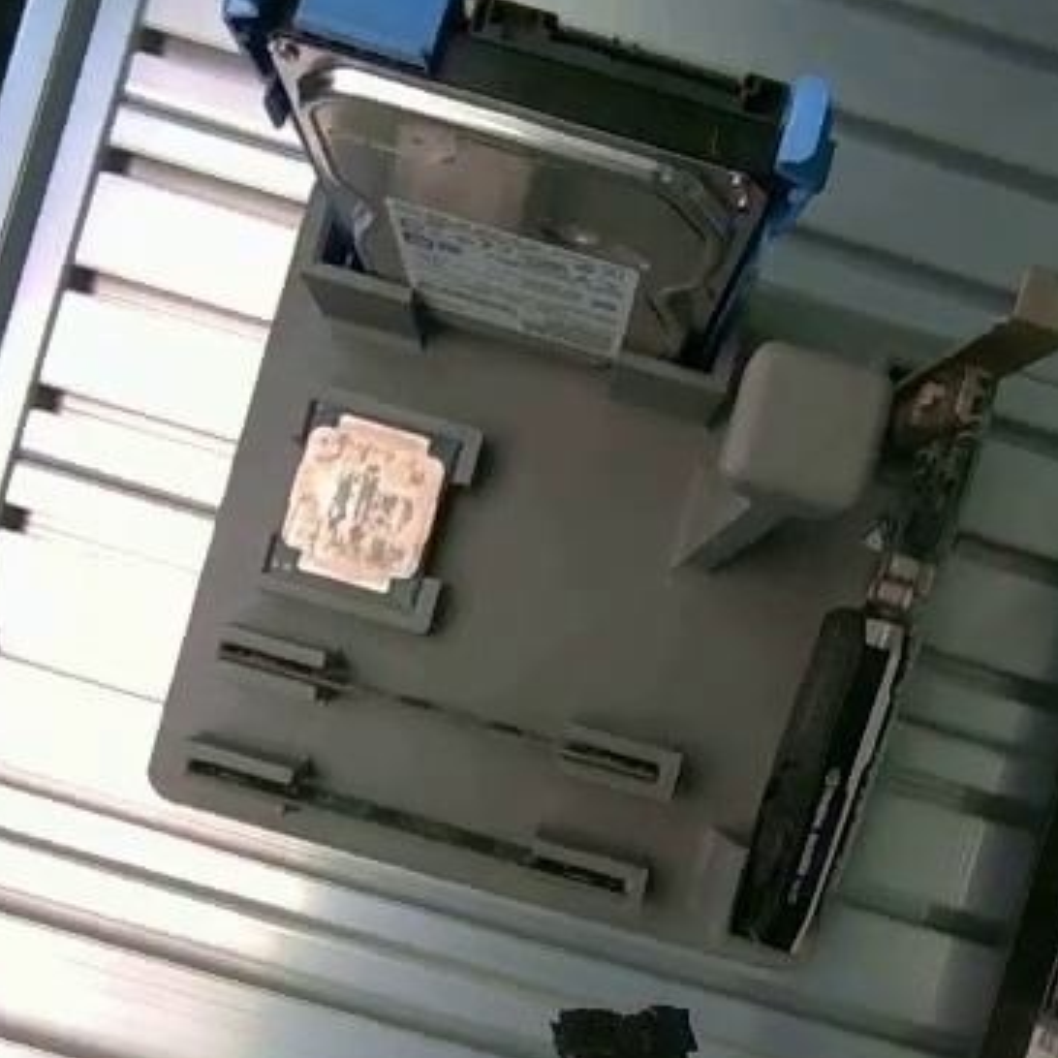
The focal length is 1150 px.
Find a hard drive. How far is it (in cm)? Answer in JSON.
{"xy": [574, 190], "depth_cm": 23.3}
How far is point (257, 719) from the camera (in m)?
0.360
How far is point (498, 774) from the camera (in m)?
0.360
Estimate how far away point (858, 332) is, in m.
0.368
